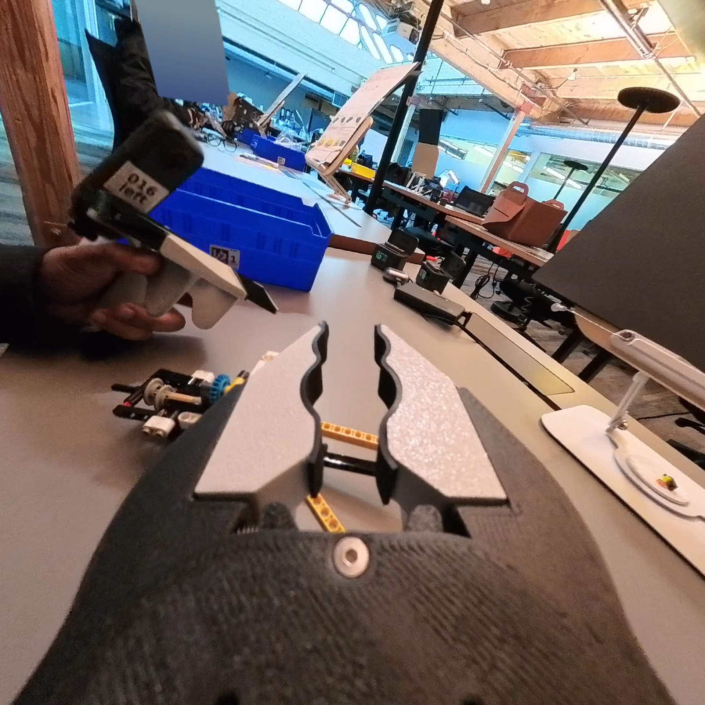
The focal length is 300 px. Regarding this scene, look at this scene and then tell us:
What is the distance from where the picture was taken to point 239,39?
451.8 centimetres

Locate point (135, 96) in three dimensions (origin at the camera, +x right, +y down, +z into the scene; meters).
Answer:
(-1.158, -1.365, 1.577)

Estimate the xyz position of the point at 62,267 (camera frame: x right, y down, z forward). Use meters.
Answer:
(-0.217, -0.064, 0.222)

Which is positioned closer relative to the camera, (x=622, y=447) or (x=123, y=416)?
(x=123, y=416)

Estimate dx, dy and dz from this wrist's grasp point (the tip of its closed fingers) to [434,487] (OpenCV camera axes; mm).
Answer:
(18, 44, -88)

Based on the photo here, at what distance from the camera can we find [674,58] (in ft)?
12.031

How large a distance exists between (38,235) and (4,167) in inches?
67.85

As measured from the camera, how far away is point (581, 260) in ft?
1.179

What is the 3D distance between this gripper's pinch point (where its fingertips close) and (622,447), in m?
0.435

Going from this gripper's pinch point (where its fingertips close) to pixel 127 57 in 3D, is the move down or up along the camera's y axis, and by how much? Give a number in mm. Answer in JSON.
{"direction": "up", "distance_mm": 1560}

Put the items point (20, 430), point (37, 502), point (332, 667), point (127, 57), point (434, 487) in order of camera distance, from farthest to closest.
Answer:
point (127, 57) → point (20, 430) → point (37, 502) → point (434, 487) → point (332, 667)

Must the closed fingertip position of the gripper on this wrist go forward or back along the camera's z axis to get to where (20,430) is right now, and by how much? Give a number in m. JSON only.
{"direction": "forward", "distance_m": 0.034}

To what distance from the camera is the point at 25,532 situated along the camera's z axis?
0.150 meters

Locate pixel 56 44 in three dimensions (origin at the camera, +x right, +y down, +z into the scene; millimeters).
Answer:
(-1154, -1202, 1153)

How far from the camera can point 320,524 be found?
0.196m

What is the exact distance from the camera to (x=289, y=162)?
171.3 cm

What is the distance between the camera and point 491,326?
24.80 inches

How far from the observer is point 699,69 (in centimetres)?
368.4

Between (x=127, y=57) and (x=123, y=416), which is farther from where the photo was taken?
(x=127, y=57)

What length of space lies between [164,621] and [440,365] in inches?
16.18

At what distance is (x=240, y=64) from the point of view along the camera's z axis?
4.664 metres

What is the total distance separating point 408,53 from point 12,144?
5991mm

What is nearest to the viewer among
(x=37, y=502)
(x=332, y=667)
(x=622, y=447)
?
(x=332, y=667)

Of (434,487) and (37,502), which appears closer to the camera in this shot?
(434,487)

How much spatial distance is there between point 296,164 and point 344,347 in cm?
175.6

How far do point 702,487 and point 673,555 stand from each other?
0.184 meters

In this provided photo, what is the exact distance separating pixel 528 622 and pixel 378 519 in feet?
0.618
